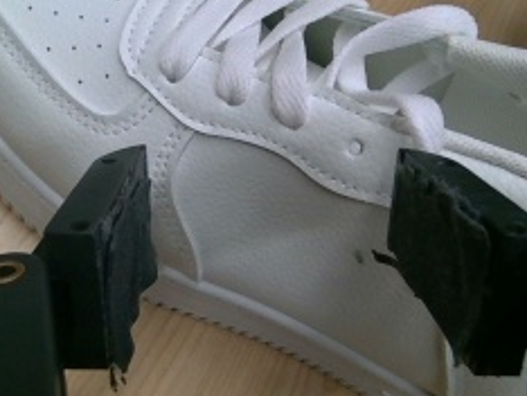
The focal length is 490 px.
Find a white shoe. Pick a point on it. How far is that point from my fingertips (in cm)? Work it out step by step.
Where the fingertips would meet: pixel (266, 186), depth ≈ 11.2 cm
White shoe: pixel (102, 48), depth ≈ 13.0 cm
Forward = object depth - fingertip depth = 13.0 - 11.2 = 1.8 cm
Right of the fingertips ≈ -4.2 cm
Down from the fingertips ≈ -3.6 cm
Straight-line distance = √(forward² + right² + down²) = √(1.8² + (-4.2)² + (-3.6)²) = 5.8 cm
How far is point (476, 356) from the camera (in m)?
0.08
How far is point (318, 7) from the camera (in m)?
0.13
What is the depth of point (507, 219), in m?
0.07
